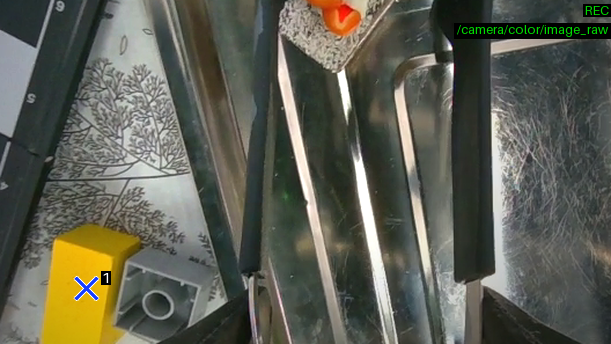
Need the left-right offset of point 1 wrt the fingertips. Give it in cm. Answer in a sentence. Centering the tool tip on point 1 calls for a sideways translation of 11.4 cm to the left.
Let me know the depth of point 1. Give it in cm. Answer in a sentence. From the lens, point 1 is about 19.9 cm away.
